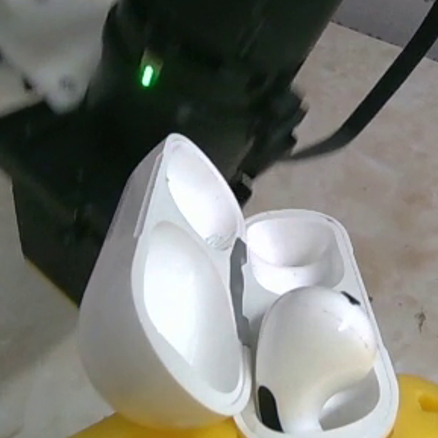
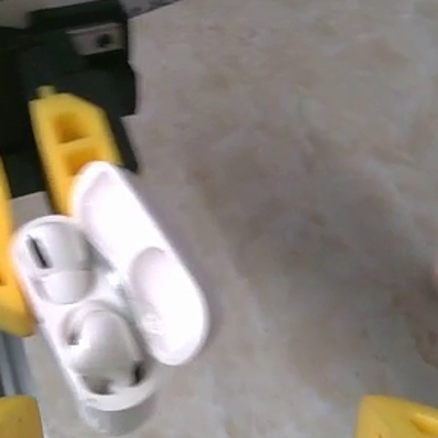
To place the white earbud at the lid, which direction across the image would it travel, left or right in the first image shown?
left
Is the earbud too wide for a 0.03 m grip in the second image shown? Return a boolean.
false
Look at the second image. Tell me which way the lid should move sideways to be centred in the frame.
right
